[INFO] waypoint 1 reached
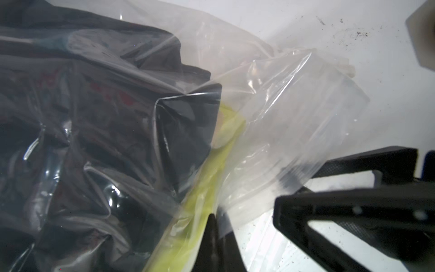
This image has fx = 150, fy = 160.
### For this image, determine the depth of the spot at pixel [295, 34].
About 0.26 metres.

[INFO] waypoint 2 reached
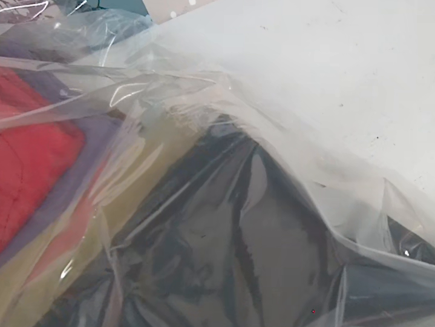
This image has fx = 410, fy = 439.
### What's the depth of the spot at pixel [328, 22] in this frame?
About 0.48 metres.

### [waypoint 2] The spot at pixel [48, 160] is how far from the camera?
About 0.36 metres.

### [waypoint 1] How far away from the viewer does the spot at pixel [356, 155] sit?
About 0.10 metres.

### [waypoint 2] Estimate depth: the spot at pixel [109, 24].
About 0.54 metres.

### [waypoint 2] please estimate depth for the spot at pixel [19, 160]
About 0.35 metres.

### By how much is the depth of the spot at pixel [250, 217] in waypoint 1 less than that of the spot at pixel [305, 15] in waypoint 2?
0.30 metres.

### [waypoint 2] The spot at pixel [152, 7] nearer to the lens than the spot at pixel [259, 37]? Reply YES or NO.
NO.

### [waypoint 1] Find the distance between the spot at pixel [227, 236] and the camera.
About 0.07 metres.

